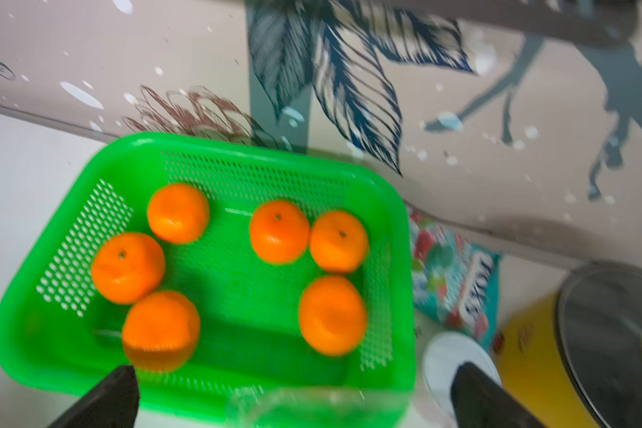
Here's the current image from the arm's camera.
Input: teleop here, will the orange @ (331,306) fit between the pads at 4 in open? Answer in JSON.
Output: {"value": true}
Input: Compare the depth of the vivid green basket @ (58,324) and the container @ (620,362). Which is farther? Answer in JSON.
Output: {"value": "vivid green basket"}
